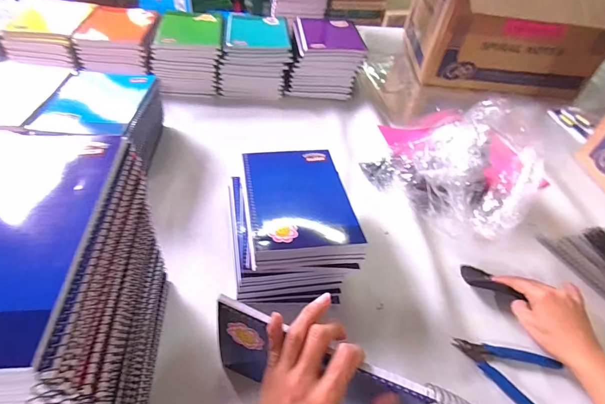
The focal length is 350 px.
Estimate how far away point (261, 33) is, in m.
0.857
